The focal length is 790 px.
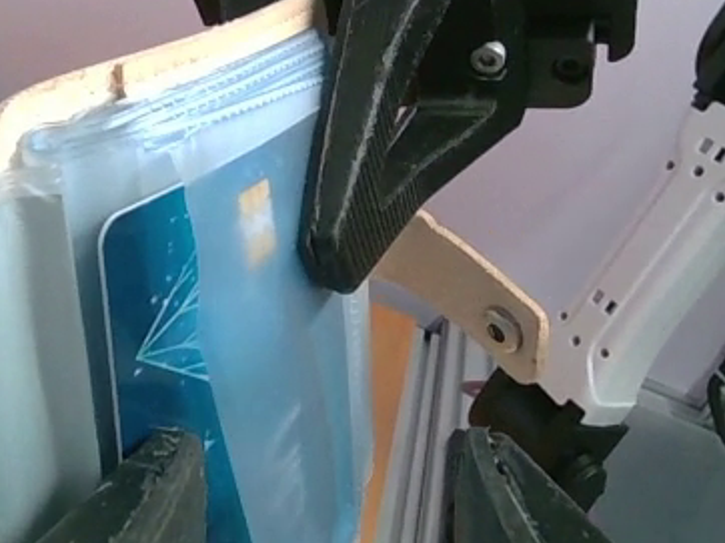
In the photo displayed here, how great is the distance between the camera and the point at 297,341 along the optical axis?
11.2 cm

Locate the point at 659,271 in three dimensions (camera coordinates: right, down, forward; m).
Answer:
(0.167, -0.001, 0.453)

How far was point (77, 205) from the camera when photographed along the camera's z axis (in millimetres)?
81

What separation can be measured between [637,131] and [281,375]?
0.697 m

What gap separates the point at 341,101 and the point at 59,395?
5.8 cm

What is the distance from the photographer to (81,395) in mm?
84

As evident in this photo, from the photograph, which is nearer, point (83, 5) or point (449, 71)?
point (449, 71)

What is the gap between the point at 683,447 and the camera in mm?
774

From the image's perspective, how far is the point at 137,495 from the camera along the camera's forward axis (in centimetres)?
7.8

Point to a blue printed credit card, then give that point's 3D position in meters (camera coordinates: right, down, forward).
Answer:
[161, 303], at (-0.023, 0.004, 0.088)

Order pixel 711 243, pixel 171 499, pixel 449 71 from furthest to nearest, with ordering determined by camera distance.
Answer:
pixel 711 243
pixel 449 71
pixel 171 499

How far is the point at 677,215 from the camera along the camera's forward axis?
445 mm

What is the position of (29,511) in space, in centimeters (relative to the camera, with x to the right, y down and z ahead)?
(-3.5, 2.5, 8.2)

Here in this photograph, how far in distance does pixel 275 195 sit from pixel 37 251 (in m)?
0.036

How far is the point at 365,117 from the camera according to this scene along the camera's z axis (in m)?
0.114

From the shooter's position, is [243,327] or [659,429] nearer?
[243,327]

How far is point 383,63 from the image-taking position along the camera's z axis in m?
0.116

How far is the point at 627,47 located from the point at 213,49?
0.352 feet
